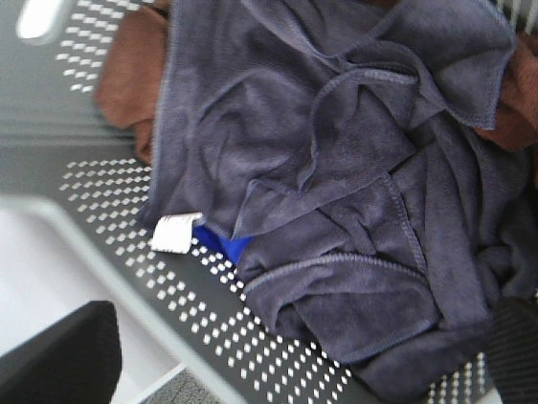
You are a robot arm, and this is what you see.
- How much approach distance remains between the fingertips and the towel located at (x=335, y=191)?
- Looks like 0.223m.
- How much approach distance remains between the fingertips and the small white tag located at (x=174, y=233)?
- Looks like 0.201m.
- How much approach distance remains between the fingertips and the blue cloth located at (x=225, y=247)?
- Looks like 0.231m.
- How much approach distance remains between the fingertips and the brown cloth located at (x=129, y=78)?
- Looks like 0.282m.
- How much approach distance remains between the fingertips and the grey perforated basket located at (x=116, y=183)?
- Looks like 0.249m.
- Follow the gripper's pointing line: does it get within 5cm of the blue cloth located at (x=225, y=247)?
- no
